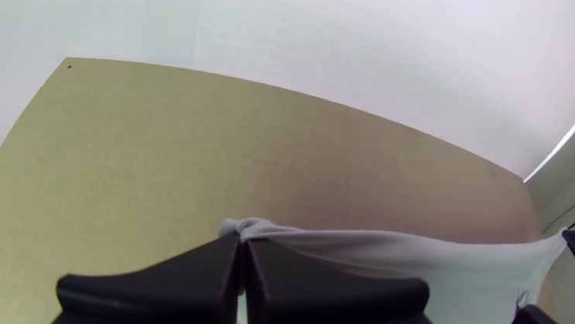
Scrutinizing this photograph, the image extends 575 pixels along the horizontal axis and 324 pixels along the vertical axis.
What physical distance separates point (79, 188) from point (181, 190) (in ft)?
0.33

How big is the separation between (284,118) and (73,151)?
0.25m

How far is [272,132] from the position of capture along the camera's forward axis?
1.042 ft

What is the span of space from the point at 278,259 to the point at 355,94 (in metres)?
0.39

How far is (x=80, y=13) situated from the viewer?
24.2 cm

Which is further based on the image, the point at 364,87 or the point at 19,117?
the point at 364,87

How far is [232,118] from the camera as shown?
310 millimetres

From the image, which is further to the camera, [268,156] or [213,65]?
[213,65]

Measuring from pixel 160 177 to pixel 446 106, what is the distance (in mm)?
490

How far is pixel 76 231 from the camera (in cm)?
17.0

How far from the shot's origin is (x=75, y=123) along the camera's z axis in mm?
227

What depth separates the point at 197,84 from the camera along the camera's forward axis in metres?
0.33

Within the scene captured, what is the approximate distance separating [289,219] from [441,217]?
247mm

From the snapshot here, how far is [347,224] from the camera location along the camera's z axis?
0.910 ft

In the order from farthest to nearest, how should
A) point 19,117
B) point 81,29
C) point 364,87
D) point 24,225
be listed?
point 364,87 > point 81,29 > point 19,117 > point 24,225

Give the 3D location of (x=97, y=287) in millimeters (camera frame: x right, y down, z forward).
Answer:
(-33, 23, 35)

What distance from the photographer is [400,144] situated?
1.336ft

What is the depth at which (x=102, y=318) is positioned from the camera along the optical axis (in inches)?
1.40

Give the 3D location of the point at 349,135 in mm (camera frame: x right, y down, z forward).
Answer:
(88, -37, 369)

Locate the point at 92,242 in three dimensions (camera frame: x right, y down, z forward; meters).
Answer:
(-0.160, 0.068, 0.172)

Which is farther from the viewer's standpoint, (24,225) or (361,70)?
(361,70)

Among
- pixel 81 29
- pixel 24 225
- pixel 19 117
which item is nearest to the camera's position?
pixel 24 225

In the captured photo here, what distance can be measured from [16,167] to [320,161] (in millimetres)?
349
